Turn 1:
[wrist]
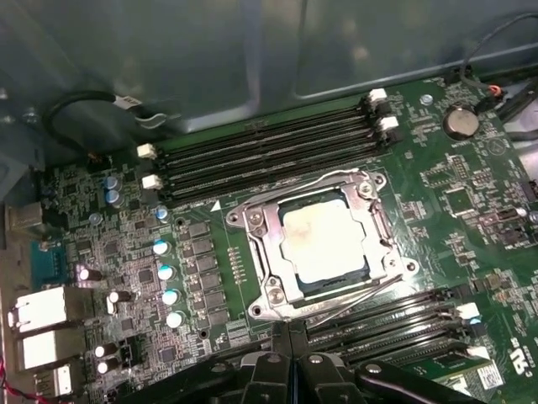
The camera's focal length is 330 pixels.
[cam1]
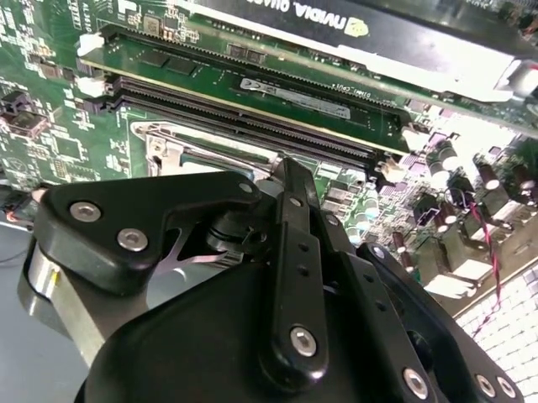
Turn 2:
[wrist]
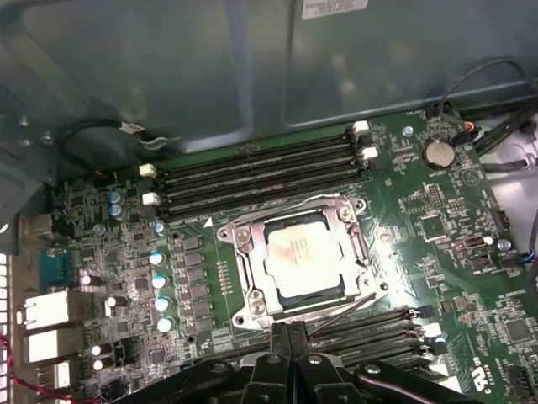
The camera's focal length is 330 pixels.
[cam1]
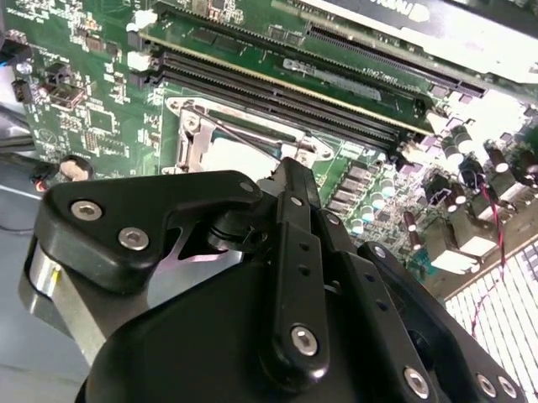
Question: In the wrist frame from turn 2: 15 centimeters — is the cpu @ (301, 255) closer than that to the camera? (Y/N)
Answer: N.

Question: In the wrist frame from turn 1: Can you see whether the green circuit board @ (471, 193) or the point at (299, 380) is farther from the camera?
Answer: green circuit board @ (471, 193)

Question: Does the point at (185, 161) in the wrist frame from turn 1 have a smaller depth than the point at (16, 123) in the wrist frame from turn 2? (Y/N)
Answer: N.

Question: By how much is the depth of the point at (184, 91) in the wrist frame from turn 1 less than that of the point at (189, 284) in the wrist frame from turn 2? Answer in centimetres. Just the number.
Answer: 3.0

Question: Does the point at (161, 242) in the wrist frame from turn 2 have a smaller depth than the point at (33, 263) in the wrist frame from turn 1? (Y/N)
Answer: N.

